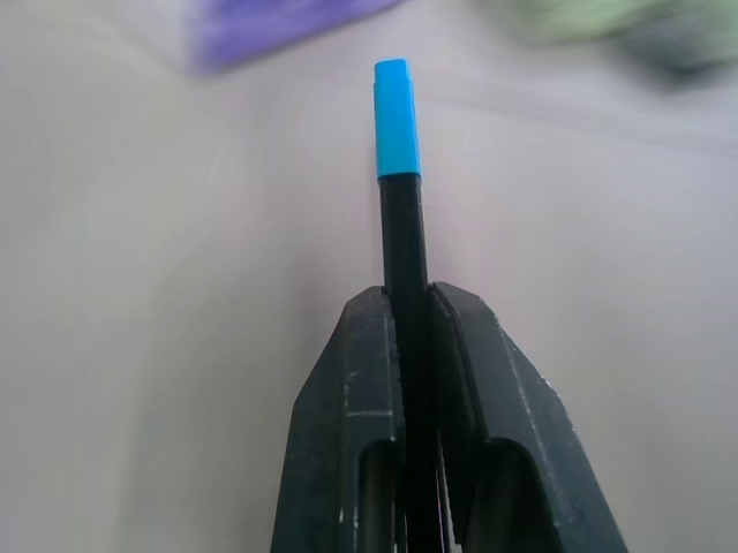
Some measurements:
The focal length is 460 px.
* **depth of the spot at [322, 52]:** 6.8 in
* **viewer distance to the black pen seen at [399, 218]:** 3.7 in
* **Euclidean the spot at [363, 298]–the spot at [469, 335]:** 1.0 in
